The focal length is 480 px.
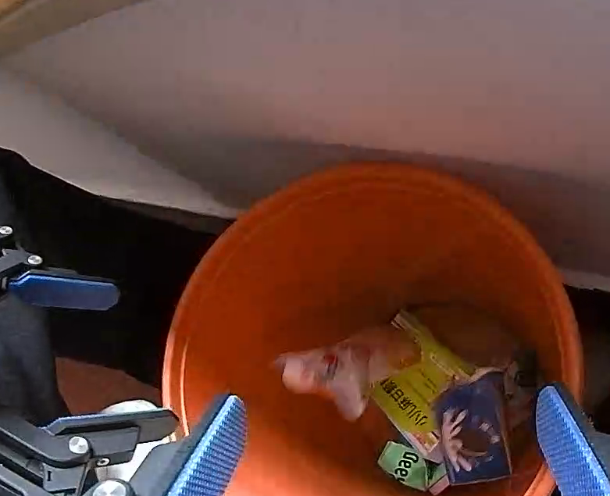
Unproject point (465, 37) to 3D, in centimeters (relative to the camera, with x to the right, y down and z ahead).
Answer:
(4.2, -5.9, 11.8)

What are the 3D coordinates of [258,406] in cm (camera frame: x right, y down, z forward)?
(-3.5, 11.0, 32.5)

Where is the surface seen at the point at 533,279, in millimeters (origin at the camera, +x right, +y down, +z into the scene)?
(108, 14, 211)

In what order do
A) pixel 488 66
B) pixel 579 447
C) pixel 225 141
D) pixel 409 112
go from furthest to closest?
pixel 225 141
pixel 409 112
pixel 488 66
pixel 579 447

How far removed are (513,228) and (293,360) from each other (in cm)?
19.4

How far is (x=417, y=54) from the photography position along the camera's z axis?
13.7 centimetres

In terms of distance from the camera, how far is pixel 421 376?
0.341 metres

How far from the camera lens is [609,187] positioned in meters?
0.168

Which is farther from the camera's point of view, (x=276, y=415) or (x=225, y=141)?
(x=276, y=415)

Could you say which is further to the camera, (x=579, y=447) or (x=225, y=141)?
(x=225, y=141)

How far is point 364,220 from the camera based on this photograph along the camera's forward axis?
0.285 m

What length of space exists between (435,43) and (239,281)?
0.204 m

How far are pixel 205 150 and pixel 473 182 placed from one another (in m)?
0.188

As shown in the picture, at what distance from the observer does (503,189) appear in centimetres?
21.9

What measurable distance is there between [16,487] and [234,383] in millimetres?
207

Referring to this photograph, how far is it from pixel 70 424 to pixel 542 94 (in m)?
0.188

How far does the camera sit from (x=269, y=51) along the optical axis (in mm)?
167

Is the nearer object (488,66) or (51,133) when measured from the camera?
(488,66)

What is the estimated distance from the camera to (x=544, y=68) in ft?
0.382

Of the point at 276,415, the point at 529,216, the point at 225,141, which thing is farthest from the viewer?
the point at 276,415

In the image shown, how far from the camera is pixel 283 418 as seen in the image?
33.5 cm

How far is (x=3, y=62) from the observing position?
0.879 ft

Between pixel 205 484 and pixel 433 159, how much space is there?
0.575 ft
